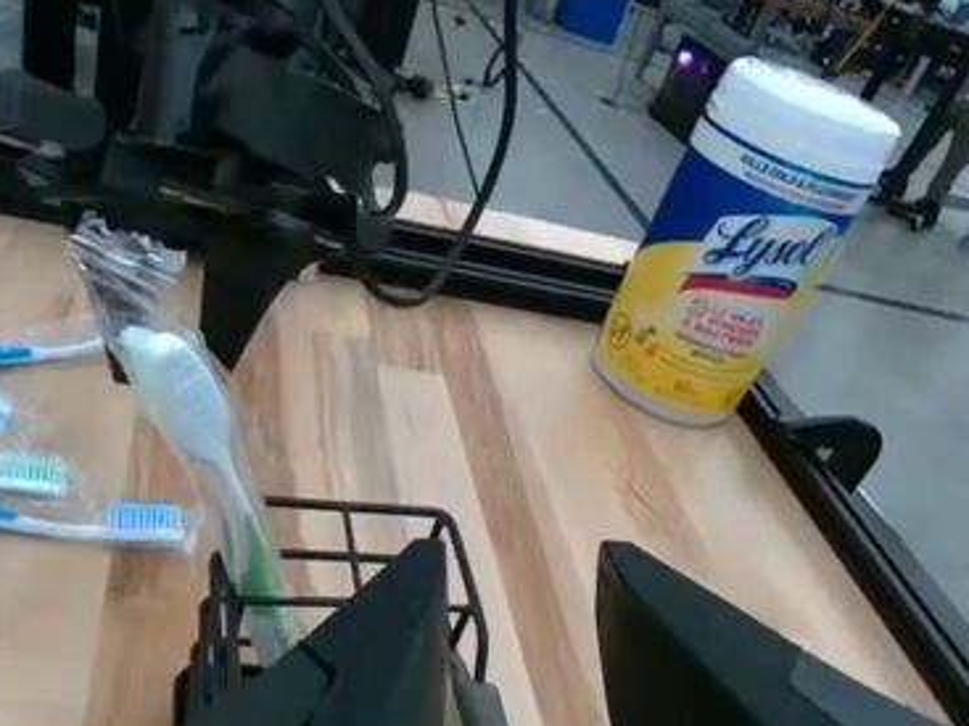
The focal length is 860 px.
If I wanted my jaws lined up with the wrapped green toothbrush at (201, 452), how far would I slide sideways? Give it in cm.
That's 6.2 cm left.

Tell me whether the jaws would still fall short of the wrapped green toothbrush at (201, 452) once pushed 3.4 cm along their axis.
yes

